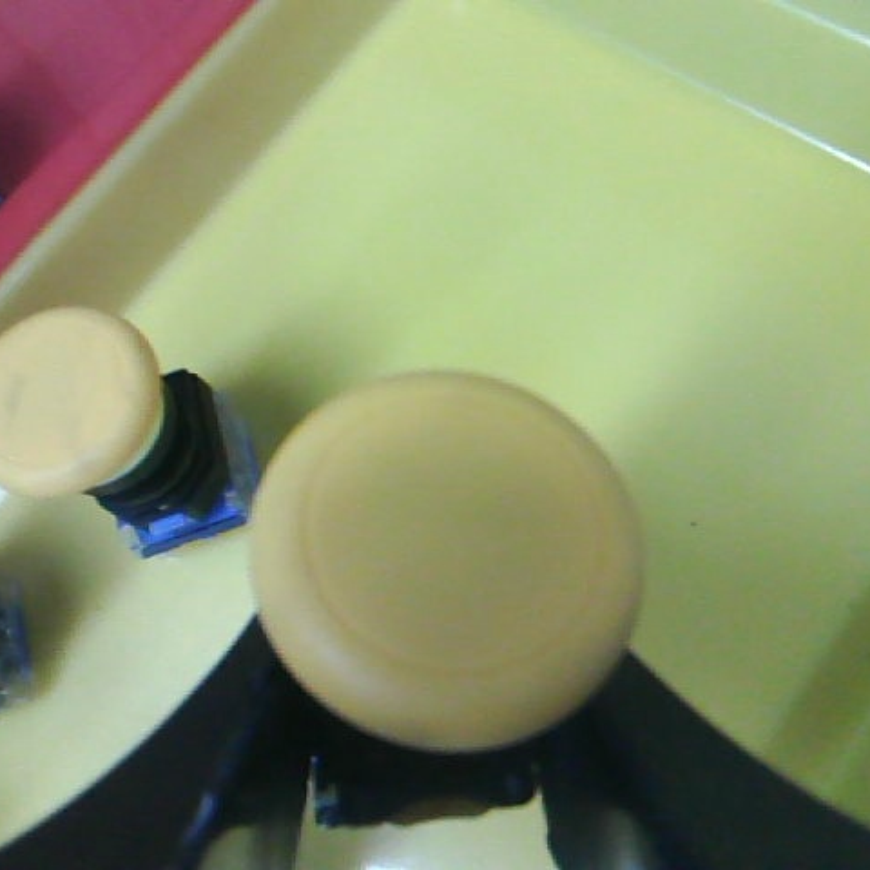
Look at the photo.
Operator: 0.022 m of clearance, enough for the pale yellow button seen at x=444, y=539?
Robot: No
Operator: Depth of the pale yellow button seen at x=444, y=539 from the viewer? I need it in m.
Robot: 0.078 m
Operator: how far between the pale yellow button seen at x=444, y=539 and the yellow tray seen at x=702, y=222
I need it in m.
Robot: 0.188 m
